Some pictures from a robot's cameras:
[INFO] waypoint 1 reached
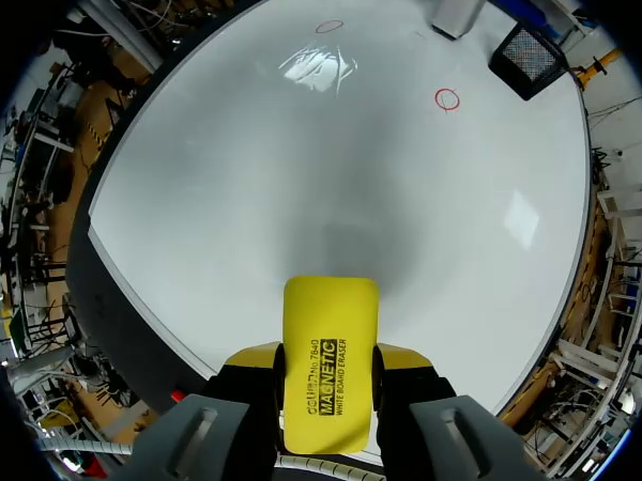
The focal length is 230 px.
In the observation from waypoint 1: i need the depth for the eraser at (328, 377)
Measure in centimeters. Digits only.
8.9
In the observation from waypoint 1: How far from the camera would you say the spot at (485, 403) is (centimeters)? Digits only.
14.9
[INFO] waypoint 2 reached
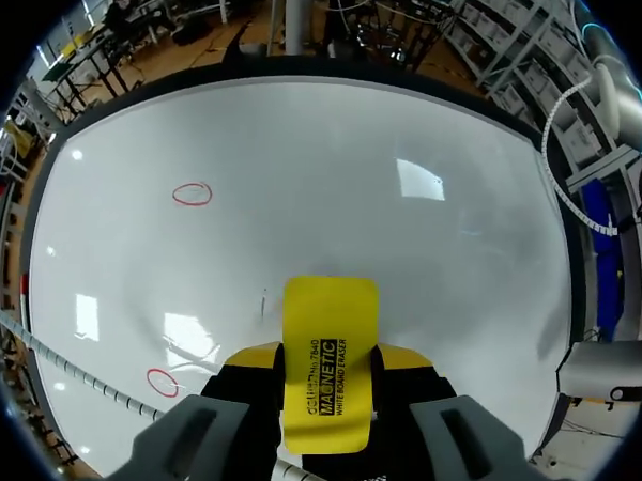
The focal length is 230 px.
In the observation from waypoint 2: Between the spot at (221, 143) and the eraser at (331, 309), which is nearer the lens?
eraser at (331, 309)
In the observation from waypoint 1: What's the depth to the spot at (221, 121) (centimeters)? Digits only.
17.7
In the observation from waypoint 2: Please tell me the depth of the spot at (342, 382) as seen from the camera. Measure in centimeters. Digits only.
8.7
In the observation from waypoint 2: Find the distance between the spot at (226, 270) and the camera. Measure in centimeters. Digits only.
15.2
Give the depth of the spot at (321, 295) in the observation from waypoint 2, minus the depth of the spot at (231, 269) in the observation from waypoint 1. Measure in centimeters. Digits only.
-7.1
